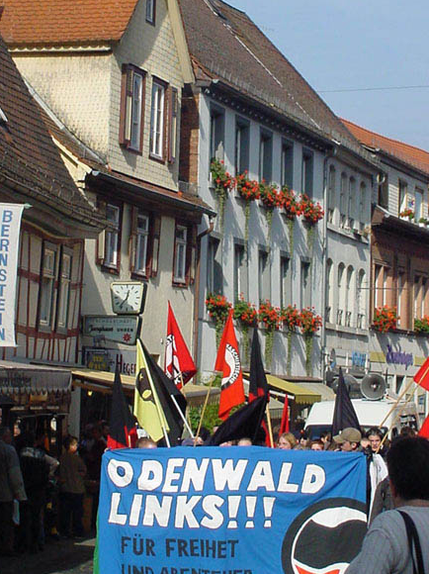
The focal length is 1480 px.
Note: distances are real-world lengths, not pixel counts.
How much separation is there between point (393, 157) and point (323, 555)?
1370 inches

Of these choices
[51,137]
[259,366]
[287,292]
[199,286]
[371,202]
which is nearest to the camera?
[259,366]

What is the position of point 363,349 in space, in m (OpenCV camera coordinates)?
(4.59, 1.93, 45.67)

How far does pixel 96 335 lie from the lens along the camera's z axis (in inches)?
1113

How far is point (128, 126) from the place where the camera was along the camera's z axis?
30.0 metres

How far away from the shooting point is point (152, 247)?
31.2 metres

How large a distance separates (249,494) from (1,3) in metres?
19.1

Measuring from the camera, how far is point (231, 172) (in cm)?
3565

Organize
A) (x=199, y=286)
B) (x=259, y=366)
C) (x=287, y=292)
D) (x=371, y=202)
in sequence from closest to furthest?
(x=259, y=366), (x=199, y=286), (x=287, y=292), (x=371, y=202)

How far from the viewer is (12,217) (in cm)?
2120

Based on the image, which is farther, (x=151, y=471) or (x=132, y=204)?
(x=132, y=204)

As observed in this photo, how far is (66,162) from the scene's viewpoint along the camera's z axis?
28.3m

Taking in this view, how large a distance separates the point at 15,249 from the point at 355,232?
2507cm

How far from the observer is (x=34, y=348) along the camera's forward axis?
84.2 ft

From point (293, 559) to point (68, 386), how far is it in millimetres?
5877

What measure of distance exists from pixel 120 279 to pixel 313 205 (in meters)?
12.3

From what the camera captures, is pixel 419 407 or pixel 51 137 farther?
pixel 419 407

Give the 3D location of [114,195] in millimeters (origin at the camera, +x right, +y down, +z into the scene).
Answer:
(-1991, -1814, 29376)

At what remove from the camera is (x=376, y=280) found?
47.6 meters

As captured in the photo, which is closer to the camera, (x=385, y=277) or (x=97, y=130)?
(x=97, y=130)

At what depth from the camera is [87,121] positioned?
2953 cm

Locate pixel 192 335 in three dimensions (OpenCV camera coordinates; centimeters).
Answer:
(-49, 109, 3296)

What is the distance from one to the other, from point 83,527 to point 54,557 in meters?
3.49
